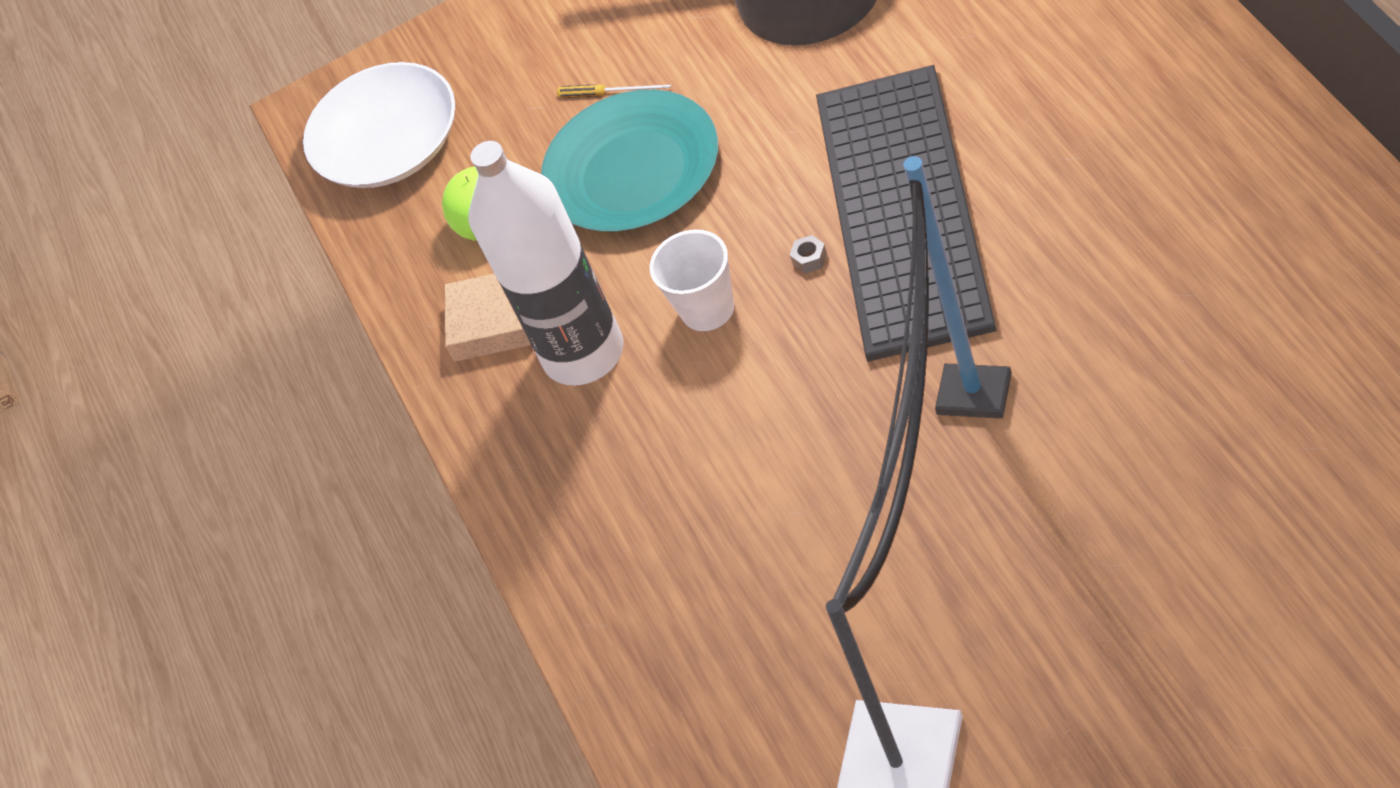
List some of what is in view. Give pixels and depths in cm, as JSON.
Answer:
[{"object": "screwdriver", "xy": [596, 90], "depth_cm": 258.4}, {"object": "plate", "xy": [631, 159], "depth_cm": 252.1}]

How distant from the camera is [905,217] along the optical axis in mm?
2364

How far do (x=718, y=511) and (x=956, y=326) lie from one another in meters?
0.295

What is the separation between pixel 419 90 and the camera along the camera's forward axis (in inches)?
104.06

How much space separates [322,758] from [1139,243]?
127.7cm

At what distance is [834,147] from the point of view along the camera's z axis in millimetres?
2445

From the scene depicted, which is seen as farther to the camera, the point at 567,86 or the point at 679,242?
the point at 567,86

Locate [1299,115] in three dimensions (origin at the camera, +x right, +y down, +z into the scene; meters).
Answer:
(0.600, -0.279, 2.336)

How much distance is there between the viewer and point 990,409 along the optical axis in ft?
7.242

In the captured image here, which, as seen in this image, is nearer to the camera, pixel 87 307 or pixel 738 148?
pixel 738 148

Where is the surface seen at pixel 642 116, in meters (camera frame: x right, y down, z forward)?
(-0.063, -0.302, 2.544)

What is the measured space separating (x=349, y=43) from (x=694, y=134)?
1.351 metres

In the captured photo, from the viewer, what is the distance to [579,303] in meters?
2.278

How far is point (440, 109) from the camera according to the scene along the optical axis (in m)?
2.620

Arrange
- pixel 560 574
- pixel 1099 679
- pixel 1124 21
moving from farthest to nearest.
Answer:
pixel 1124 21 > pixel 560 574 > pixel 1099 679

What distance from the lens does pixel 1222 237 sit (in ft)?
7.458

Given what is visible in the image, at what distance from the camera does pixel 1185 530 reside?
2.098 m

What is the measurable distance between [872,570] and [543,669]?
41.5 cm
